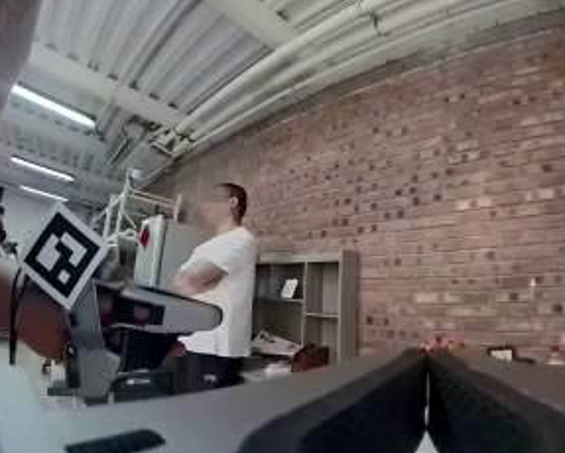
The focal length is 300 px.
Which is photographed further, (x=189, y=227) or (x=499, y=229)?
(x=189, y=227)

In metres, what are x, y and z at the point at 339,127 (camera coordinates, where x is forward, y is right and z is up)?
(1.902, 0.341, 0.652)

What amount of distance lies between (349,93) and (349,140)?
15.21 inches

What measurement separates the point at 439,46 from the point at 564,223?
1.269m

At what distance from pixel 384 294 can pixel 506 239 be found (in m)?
0.650

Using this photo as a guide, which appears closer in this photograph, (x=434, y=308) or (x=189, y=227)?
(x=434, y=308)

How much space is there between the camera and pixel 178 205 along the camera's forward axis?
368.9 centimetres

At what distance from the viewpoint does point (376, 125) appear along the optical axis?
1.642 m

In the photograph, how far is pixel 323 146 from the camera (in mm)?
1980

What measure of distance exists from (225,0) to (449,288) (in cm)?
213.9

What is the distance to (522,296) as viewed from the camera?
2.828 ft

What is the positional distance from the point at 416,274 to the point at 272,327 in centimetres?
107.3

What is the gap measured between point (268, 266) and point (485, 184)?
139.6 cm

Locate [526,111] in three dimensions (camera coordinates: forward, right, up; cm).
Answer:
(93.8, 102.0, 52.5)

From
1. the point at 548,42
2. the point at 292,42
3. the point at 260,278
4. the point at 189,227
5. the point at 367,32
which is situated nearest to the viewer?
the point at 548,42

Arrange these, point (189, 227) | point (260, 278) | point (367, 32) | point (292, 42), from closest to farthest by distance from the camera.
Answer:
point (367, 32), point (292, 42), point (260, 278), point (189, 227)

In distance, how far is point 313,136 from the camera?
6.852 ft

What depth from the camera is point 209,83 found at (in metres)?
3.053

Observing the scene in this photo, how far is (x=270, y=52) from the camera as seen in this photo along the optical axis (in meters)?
2.391

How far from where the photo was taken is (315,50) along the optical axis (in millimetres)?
1812

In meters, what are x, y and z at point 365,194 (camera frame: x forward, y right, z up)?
(1.605, 0.440, 0.179)

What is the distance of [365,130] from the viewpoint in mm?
1708

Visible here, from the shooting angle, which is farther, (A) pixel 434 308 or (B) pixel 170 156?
(B) pixel 170 156
